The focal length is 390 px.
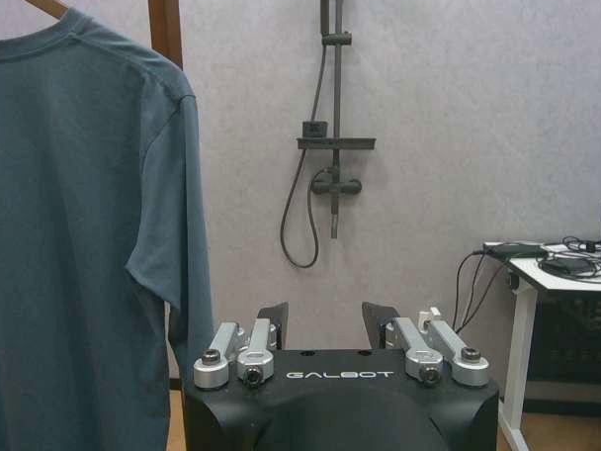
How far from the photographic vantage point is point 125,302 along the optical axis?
48.2 cm

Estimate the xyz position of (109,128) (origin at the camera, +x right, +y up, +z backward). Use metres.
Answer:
(-0.216, 0.110, -0.442)

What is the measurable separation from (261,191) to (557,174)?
1.122m

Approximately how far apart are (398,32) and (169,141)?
1233 mm

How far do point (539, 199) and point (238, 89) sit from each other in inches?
47.90

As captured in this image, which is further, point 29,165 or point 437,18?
point 437,18

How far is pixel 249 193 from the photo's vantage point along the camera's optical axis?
157.0 cm

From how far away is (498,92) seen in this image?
139.2 cm

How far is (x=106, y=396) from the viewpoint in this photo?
1.674 feet

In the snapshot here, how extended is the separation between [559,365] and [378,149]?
1.009m

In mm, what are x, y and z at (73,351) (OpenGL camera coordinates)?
(-287, -160, -493)

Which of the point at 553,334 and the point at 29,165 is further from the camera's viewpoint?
the point at 553,334

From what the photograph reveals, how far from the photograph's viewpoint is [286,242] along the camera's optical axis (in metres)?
1.593

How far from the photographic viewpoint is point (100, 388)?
50.6cm

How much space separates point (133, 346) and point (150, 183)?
215mm

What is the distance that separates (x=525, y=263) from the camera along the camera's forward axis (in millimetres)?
1201

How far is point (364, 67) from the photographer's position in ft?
4.691

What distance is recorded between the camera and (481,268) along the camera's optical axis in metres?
1.512

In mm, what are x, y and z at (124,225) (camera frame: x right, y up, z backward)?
(-209, -1, -463)

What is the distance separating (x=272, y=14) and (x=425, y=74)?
605 millimetres

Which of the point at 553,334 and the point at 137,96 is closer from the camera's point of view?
the point at 137,96
